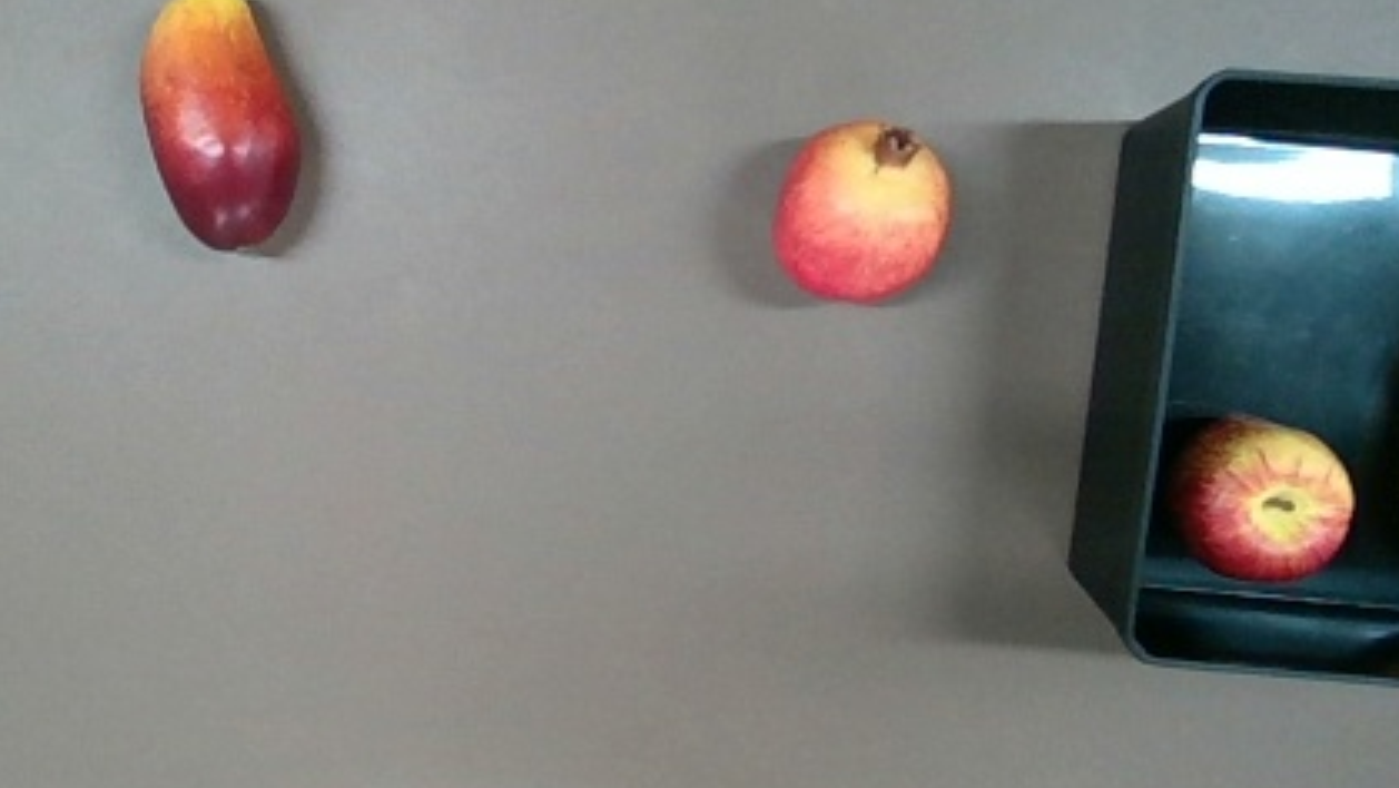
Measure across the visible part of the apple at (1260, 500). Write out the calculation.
Real size ≈ 6.8 cm
Opposite edges: (1237, 580), (1282, 429)
Size in the image = √((1282 − 1237)² + (580 − 429)²) = 158 px
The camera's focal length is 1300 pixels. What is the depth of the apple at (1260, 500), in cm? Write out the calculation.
Depth = focal length × real size ÷ size in the image = 1300 × 6.8 ÷ 158 = 55.9 cm
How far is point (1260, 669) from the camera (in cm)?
53.2
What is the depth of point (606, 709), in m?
0.658
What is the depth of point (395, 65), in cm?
62.5
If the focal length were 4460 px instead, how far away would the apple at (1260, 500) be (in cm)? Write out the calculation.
Depth = focal length × real size ÷ size in the image = 4460 × 6.8 ÷ 158 = 191.9 cm
